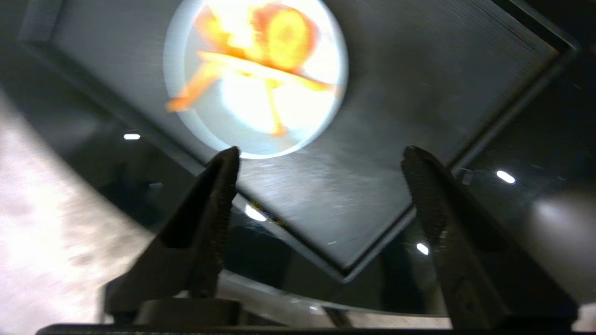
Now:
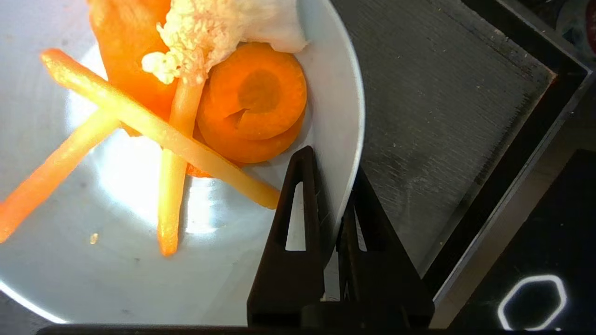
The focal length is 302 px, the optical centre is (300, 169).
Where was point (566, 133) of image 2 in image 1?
[563, 102]
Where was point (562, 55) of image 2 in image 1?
[562, 44]
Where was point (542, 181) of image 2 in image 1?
[538, 135]
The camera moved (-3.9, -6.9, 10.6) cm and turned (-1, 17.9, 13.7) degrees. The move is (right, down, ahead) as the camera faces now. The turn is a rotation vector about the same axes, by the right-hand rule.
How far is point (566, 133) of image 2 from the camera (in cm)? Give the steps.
Match in image 1: (563, 102)
Lens distortion: small
Corrected for the turn = (563, 102) rotated by (1, -17.9, -13.7) degrees = (412, 68)
Disparity in x = 412 - 566 = -154 px
Pixels from centre = 412 - 300 = 112 px
Depth = (focal length * move right - pixels from centre * move ahead) / disparity = (302 * (-3.9) - 112 * 10.6) / (-154) = (-1177.8 - 1187.2) / (-154) = -2365 / (-154) = 15.4 cm
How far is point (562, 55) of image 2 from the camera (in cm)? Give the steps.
Match in image 1: (562, 44)
Lens distortion: small
Corrected for the turn = (562, 44) rotated by (1, -17.9, -13.7) degrees = (401, 20)
Disparity in x = 401 - 562 = -161 px
Pixels from centre = 401 - 300 = 101 px
Depth = (focal length * move right - pixels from centre * move ahead) / disparity = (302 * (-3.9) - 101 * 10.6) / (-161) = (-1177.8 - 1070.6) / (-161) = -2248.4 / (-161) = 14.0 cm
